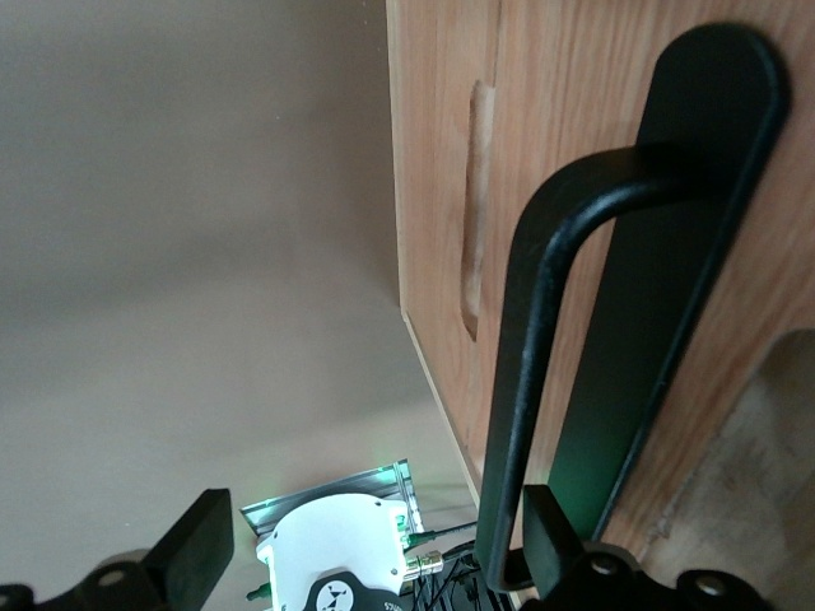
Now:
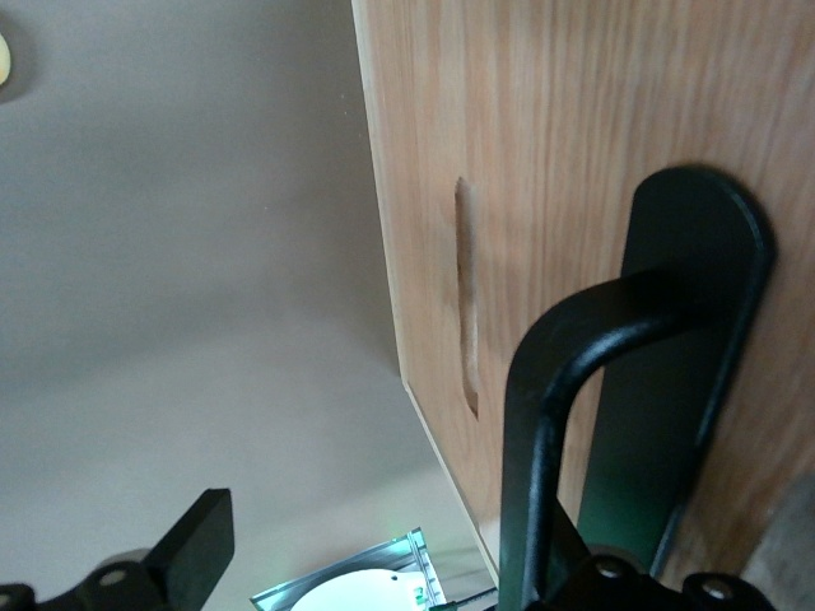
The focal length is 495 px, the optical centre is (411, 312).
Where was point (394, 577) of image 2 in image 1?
[378, 503]
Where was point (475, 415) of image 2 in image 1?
[472, 337]
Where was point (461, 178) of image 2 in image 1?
[478, 83]
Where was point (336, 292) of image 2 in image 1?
[342, 213]
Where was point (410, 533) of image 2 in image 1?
[396, 464]
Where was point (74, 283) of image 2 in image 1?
[80, 179]
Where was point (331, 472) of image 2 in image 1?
[325, 396]
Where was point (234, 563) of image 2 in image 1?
[227, 475]
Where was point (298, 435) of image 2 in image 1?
[295, 357]
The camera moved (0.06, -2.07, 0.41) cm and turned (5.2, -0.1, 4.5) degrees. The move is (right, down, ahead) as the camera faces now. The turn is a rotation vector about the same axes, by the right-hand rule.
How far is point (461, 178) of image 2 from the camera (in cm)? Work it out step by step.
Same point in image 1: (478, 83)
Lens distortion: small
Corrected for the turn = (478, 83) rotated by (-5.2, 0.1, -4.5) degrees = (461, 131)
Parallax in y = 131 - 178 = -47 px
Pixels from centre = 131 - 312 = -181 px
Depth = (focal length × move down - pixels from centre × move ahead) / parallax = (495 × (-2.07) - (-181) × 0.41) / (-47) = (-1024.65 - (-74.21)) / (-47) = -950.44 / (-47) = 20.2 cm
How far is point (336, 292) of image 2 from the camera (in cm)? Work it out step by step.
Same point in image 1: (342, 213)
Lens distortion: small
Corrected for the turn = (342, 213) rotated by (-5.2, 0.1, -4.5) degrees = (338, 265)
Parallax in y = 265 - 292 = -27 px
Pixels from centre = 265 - 312 = -47 px
Depth = (focal length × move down - pixels from centre × move ahead) / parallax = (495 × (-2.07) - (-47) × 0.41) / (-27) = (-1024.65 - (-19.27)) / (-27) = -1005.38 / (-27) = 37.2 cm
